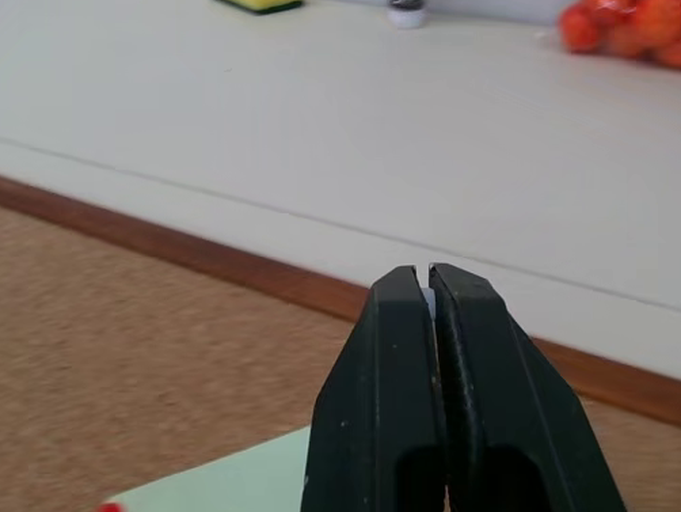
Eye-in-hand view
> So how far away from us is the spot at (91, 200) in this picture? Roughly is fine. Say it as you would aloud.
Twenty-eight centimetres
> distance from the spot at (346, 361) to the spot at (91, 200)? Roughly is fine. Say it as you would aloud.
Twenty-five centimetres
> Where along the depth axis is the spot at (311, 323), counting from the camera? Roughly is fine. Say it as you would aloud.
Nineteen centimetres
